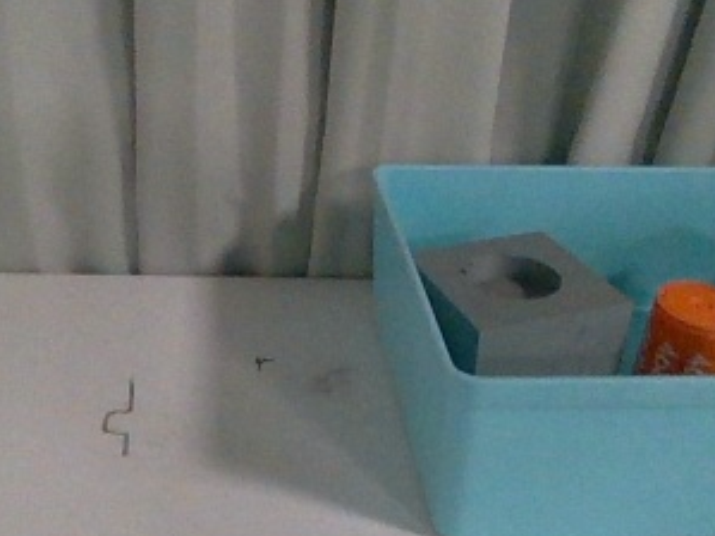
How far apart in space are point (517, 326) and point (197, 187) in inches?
9.83

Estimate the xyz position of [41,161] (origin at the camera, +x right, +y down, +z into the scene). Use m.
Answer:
(-0.208, -0.071, 0.613)

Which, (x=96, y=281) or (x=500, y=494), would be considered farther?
(x=96, y=281)

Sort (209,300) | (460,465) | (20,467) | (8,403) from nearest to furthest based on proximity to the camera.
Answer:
(460,465), (20,467), (8,403), (209,300)

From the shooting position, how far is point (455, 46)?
600 mm

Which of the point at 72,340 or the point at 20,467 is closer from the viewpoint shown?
the point at 20,467

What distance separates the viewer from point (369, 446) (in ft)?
1.726

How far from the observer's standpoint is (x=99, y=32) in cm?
57.8

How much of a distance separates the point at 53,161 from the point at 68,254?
7.3 cm

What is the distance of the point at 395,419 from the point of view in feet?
1.801

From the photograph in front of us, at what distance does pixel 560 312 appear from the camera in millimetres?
502

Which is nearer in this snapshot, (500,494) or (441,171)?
(500,494)

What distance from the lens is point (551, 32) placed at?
630mm

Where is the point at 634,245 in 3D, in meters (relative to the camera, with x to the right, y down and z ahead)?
(0.180, -0.014, 0.659)

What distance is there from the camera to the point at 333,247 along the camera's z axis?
66.6 centimetres

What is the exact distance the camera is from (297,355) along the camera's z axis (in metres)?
0.595

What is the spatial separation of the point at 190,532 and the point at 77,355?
0.167m

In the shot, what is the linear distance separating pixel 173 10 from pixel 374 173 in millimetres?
155

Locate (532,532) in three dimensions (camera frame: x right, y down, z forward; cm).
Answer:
(8.3, 12.7, 46.7)

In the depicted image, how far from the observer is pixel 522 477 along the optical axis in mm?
444

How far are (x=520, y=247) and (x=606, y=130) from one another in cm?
13.8

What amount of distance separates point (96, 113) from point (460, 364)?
284 mm

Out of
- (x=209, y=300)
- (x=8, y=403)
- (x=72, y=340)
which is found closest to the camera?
(x=8, y=403)
